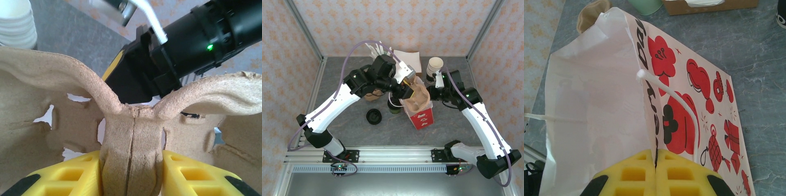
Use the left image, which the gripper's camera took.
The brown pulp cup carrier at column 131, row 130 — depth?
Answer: 2.8 inches
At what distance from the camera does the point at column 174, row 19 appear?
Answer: 22.3 inches
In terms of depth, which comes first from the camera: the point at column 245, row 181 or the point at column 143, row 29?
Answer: the point at column 245, row 181
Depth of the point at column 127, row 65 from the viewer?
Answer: 6.3 inches
